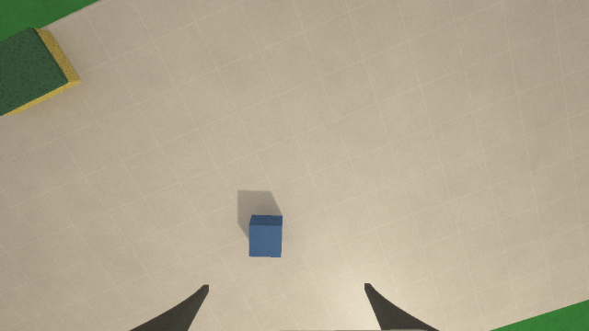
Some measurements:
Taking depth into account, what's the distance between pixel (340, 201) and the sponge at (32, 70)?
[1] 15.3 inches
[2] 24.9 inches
[1] 15.3 inches
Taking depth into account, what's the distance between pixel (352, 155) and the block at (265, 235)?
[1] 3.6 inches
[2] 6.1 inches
[2] 6.1 inches
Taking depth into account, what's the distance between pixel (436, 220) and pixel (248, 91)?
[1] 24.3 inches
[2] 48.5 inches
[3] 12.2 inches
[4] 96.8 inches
[3] 12.2 inches
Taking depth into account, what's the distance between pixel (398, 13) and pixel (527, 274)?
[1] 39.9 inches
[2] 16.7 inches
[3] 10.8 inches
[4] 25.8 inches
[2] 16.7 inches
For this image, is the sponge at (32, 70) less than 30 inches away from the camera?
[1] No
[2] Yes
[2] Yes
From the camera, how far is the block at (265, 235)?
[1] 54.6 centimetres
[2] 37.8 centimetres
[2] 37.8 centimetres
